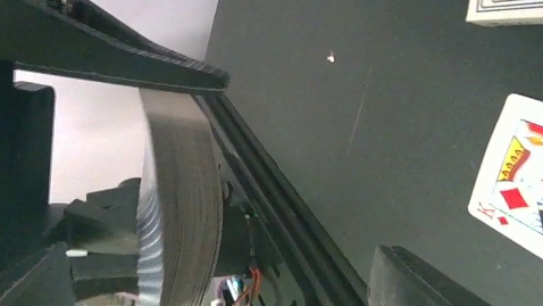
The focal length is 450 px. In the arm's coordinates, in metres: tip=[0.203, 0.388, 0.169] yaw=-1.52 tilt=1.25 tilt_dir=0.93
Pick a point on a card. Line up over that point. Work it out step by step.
Card: at (525, 190)
Spot straight below the gripper: right of the picture
Offset right in the picture: about -0.038 m
Offset up in the picture: about 0.020 m
Picture right, in the arm's axes = (cos(yaw), sin(yaw)) = (cos(-1.52), sin(-1.52)) = (0.051, -0.999)
Picture up, in the arm's axes = (-sin(yaw), cos(yaw)) = (0.999, 0.051)
Move = offset right * picture right + offset up * picture up = -0.038 * (0.051, -0.999) + 0.020 * (0.999, 0.051) = (0.018, 0.039) m
Target = tip + move = (0.203, 0.388) + (0.018, 0.039) = (0.221, 0.427) m
Distance to move = sqrt(0.018^2 + 0.039^2) = 0.043 m
Already lined up (within 0.02 m)? 0.043 >= 0.02, so no
